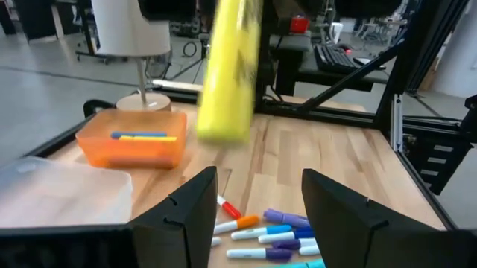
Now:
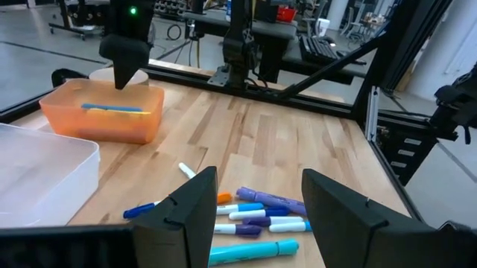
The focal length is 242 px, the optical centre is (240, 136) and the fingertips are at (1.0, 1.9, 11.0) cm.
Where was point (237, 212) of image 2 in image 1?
[266, 235]
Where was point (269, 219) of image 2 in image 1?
[298, 241]
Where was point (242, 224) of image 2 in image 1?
[272, 248]
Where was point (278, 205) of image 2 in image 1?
[306, 226]
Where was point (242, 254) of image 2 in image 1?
out of view
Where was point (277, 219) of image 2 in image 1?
[306, 241]
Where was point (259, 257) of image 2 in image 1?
out of view
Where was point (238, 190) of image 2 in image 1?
[265, 212]
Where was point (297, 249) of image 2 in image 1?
out of view
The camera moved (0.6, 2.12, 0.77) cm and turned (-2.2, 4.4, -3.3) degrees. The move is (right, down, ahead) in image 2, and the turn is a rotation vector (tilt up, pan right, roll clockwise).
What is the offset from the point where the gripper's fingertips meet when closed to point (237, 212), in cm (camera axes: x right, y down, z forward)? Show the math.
Match in image 1: (266, 235)
Lens distortion: small
Without the rotation = (266, 235) rotated by (2.2, -4.4, 3.3) degrees = (242, 225)
Disparity in y = 225 − 212 = 13 px
Pixels from centre = 225 − 136 = 89 px
Depth = (focal length × move down − pixels from centre × move ahead) / disparity = (242 × 2.12 − 89 × 0.77) / 13 = (513.04 − 68.53) / 13 = 444.51 / 13 = 34.2 cm
Right of the camera = (x − centre x) × depth / focal length = (237 − 240) × 34.2 / 242 = -0.4 cm
Down from the camera = (y − centre y) × depth / focal length = (212 − 136) × 34.2 / 242 = 10.7 cm
From the fingertips = (right, down, depth) − fingertips = (-0.4, 10.7, 34.2) − (1.0, 1.9, 11.0) = (-1.4, 8.8, 23.2) cm
Would the fingertips close on that exact spot? no
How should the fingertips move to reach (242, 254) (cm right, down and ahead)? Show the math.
Match in image 1: out of view, so can't triangulate
Depth ≈ 27.6 cm
Right of the camera ≈ 0.2 cm
Down from the camera ≈ 13.7 cm
From the fingertips = (right, down, depth) − fingertips = (0.2, 13.7, 27.6) − (1.0, 1.9, 11.0) = (-0.8, 11.8, 16.6) cm
Would the fingertips close on that exact spot? no
